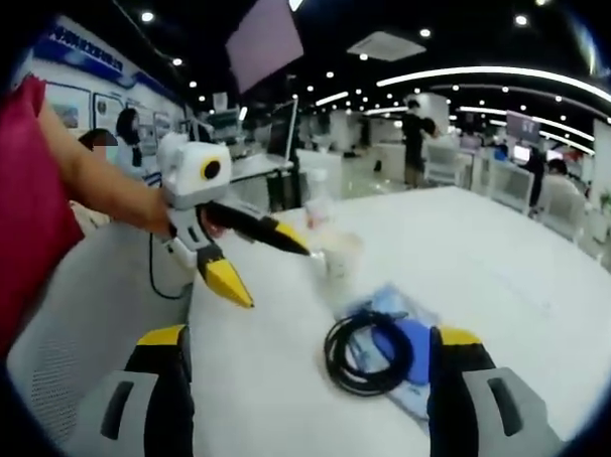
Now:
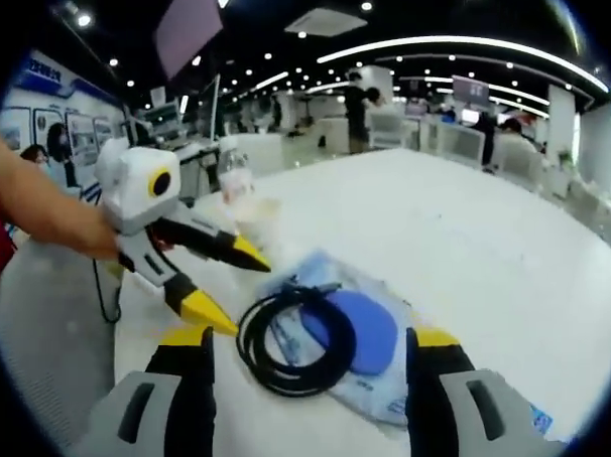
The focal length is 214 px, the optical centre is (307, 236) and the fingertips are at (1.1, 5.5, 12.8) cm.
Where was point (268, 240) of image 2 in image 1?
[349, 269]
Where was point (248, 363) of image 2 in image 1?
[327, 367]
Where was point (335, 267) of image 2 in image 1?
[400, 298]
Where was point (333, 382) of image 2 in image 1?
[392, 387]
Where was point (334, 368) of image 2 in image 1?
[394, 377]
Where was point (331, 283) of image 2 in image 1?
[400, 311]
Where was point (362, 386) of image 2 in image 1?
[413, 391]
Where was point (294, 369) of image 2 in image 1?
[363, 374]
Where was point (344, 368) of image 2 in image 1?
[401, 377]
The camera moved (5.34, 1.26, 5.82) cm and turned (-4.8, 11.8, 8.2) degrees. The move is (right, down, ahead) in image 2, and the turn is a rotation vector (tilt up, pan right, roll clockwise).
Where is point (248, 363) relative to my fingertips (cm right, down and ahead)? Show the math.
Match in image 1: (327, 367)
Lens distortion: too large to triangulate
Depth by eye ≈ 16.5 cm
Right of the camera ≈ -5.4 cm
Down from the camera ≈ 11.6 cm
Offset = (right, down, depth) - fingertips = (-5.4, 11.6, 16.5) - (1.1, 5.5, 12.8) = (-6.5, 6.1, 3.7) cm
Between the fingers? no
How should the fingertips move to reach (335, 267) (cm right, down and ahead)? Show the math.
Match in image 1: (400, 298)
Lens distortion: too large to triangulate
Depth by eye ≈ 26.7 cm
Right of the camera = (x - centre x) * depth / focal length = (335 - 307) * 26.7 / 214 = 3.5 cm
Down from the camera = (y - centre y) * depth / focal length = (267 - 236) * 26.7 / 214 = 3.9 cm
Offset = (right, down, depth) - fingertips = (3.5, 3.9, 26.7) - (1.1, 5.5, 12.8) = (2.4, -1.6, 13.9) cm
Between the fingers? no
